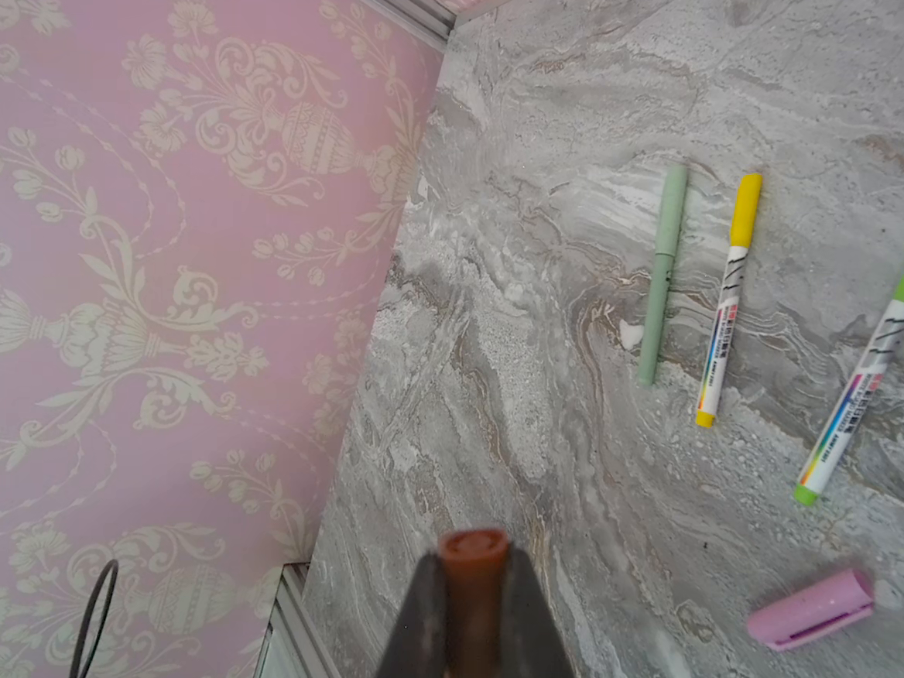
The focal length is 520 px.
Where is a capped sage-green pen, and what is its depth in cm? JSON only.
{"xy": [662, 281], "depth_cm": 33.9}
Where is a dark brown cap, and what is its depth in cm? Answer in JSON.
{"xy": [473, 556], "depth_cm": 8.6}
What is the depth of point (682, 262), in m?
0.34
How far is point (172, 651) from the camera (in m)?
0.64
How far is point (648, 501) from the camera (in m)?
0.32
